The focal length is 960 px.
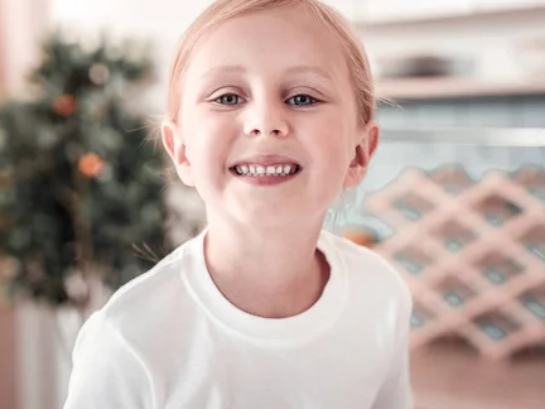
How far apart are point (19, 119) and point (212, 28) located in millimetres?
2408

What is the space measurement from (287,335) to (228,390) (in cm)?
5

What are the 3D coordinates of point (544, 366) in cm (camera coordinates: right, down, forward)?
(62, 37, 221)

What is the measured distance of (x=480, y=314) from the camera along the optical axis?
92.1 inches

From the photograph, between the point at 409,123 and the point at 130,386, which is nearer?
the point at 130,386

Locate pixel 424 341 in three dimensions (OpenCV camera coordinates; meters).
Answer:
(0.38, 0.34, 2.38)

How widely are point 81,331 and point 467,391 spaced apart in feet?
4.94

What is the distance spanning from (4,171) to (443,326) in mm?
1430

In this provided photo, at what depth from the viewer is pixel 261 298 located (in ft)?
2.12

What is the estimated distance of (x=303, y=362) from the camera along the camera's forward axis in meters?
0.64

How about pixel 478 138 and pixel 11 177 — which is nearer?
pixel 478 138

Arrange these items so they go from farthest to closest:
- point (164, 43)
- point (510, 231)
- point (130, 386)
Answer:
point (164, 43) → point (510, 231) → point (130, 386)

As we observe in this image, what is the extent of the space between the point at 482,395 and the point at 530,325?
1.20ft

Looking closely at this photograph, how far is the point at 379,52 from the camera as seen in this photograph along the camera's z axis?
2.45m

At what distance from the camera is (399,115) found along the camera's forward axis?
259 cm

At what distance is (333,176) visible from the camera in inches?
22.9

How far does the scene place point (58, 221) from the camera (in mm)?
2922

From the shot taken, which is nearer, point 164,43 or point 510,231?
point 510,231

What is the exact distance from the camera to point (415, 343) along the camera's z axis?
2.37 m

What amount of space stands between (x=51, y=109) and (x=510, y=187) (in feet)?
4.55

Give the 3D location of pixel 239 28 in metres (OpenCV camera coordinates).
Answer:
(-0.02, -0.11, 0.58)

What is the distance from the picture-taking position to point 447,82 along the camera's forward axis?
220 centimetres

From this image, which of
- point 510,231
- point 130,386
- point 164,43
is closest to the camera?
point 130,386
